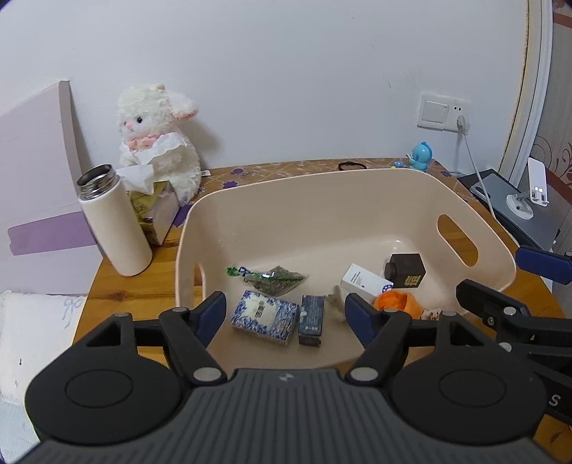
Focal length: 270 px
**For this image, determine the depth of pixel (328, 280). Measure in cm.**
That's 32.7 cm.

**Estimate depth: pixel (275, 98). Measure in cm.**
48.9 cm from the camera.

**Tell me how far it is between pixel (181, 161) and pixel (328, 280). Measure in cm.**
About 32.3 cm, straight-line.

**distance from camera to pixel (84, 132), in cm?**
Its depth is about 44.6 cm.

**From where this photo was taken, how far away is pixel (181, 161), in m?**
0.439 m from the camera.

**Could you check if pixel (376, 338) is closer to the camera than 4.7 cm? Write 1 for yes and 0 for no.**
0

